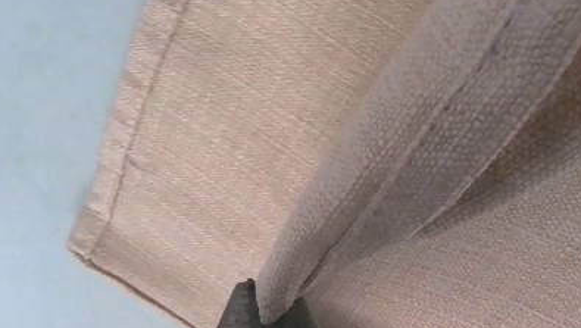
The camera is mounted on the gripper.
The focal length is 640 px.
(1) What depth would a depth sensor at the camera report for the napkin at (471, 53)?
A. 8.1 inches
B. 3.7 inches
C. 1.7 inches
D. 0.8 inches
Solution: B
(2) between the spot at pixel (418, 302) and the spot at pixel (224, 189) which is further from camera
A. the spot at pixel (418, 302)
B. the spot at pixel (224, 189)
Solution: B
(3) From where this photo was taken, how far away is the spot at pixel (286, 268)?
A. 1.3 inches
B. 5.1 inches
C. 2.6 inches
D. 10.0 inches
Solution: B
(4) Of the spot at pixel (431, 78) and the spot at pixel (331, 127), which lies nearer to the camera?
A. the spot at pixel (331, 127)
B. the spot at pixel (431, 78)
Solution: B
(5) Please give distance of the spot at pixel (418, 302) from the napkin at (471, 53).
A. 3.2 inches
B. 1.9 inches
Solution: A
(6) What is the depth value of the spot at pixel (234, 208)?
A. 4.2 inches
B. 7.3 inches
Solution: B
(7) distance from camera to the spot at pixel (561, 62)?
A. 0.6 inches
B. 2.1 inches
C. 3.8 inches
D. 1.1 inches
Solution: C
